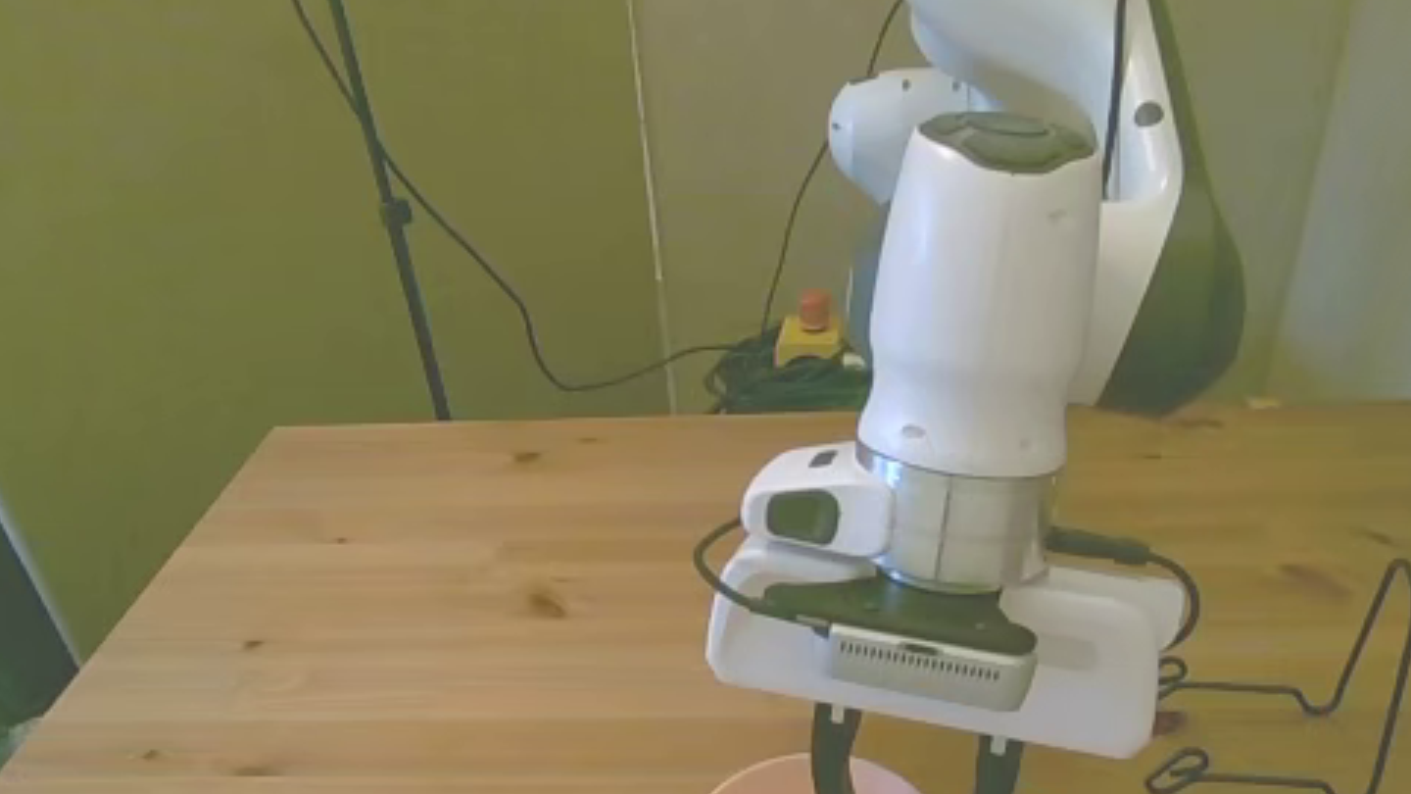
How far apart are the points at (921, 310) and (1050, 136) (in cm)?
8.0
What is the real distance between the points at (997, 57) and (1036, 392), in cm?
27.7
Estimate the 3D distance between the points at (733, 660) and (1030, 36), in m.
0.363
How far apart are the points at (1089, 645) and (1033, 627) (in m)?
0.024
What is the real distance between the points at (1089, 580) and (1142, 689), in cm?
5.1
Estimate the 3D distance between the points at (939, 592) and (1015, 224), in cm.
15.1
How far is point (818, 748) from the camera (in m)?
0.539
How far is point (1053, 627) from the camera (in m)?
0.490
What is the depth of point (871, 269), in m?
0.498
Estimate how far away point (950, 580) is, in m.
0.478
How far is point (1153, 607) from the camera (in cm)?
47.9
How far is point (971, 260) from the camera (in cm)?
42.8
